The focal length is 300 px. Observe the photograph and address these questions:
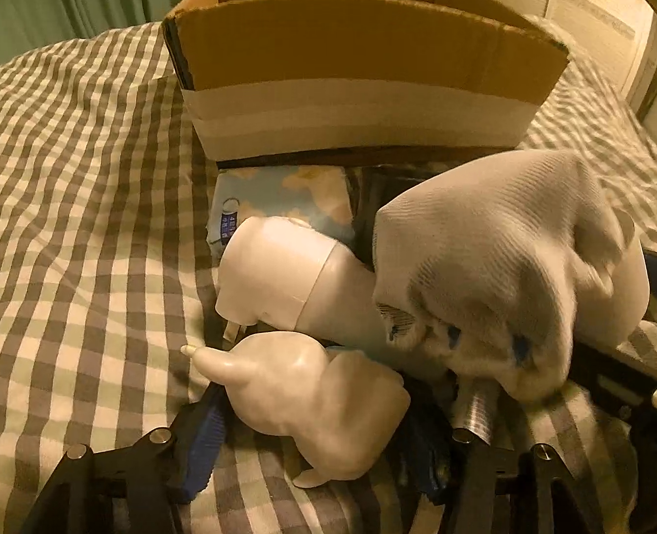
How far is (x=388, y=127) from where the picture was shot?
15.3 cm

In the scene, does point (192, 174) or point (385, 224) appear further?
point (192, 174)

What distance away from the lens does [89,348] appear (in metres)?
0.084

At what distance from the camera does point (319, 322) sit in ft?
0.352

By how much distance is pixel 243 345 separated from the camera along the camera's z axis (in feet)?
0.304

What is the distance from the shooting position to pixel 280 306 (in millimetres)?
108

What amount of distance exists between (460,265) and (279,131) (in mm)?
119

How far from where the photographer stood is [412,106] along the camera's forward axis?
0.459ft

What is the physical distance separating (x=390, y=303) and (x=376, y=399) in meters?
0.029

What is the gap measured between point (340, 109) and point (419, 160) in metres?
0.073

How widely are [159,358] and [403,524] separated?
0.112m

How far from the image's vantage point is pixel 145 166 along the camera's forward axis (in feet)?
0.568

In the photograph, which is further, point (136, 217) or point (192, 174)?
point (192, 174)

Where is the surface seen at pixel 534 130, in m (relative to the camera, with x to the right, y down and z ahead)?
(0.177, -0.123, 0.195)

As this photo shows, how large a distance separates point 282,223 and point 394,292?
5.3 cm

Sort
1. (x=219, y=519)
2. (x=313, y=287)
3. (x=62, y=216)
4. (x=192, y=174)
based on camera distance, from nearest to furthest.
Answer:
1. (x=219, y=519)
2. (x=313, y=287)
3. (x=62, y=216)
4. (x=192, y=174)

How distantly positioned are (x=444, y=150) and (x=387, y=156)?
4.0cm

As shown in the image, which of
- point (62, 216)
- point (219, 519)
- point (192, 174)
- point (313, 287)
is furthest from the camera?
point (192, 174)

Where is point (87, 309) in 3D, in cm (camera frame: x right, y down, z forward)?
(-10.3, 1.5, 9.7)

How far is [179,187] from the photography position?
0.170 metres

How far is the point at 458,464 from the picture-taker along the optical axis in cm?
6.3

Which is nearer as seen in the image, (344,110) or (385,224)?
(385,224)

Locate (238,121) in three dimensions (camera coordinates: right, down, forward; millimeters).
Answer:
(-43, -74, 134)
